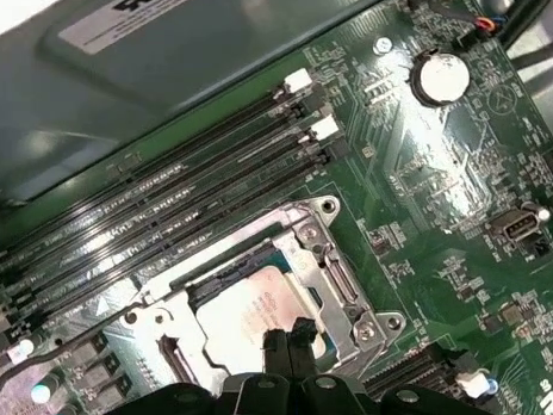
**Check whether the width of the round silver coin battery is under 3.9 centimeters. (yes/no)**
yes

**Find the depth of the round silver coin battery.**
19.2 centimeters

